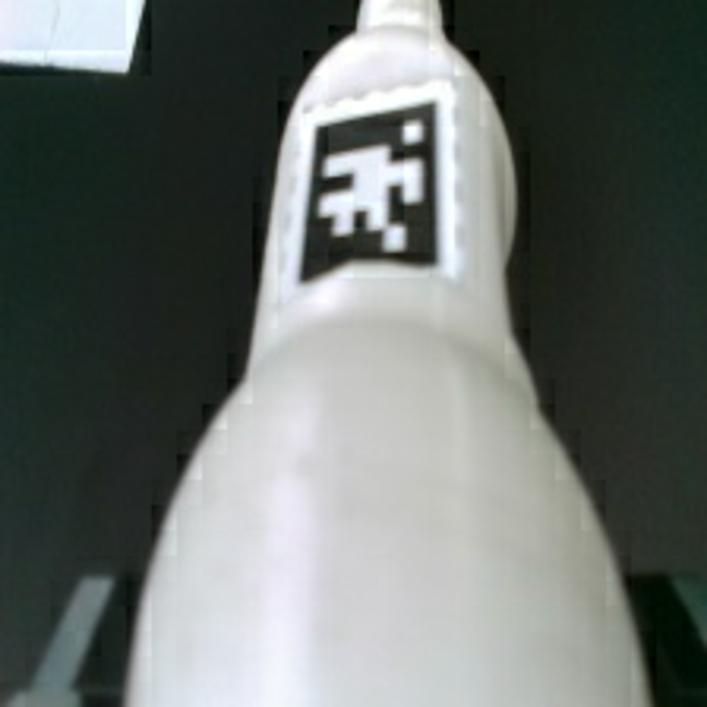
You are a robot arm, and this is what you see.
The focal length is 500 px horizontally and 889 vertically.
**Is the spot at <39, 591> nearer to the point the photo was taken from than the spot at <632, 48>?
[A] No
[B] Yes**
[B] Yes

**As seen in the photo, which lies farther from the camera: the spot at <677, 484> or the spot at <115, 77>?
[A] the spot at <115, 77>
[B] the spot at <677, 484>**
[A] the spot at <115, 77>

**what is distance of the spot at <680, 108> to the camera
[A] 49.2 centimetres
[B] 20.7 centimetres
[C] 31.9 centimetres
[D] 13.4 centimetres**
[D] 13.4 centimetres

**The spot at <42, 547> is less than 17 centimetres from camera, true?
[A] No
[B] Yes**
[B] Yes

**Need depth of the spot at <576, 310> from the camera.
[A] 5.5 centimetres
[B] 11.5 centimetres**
[B] 11.5 centimetres

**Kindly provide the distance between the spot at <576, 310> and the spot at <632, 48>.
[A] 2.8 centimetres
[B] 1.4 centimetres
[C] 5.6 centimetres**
[C] 5.6 centimetres

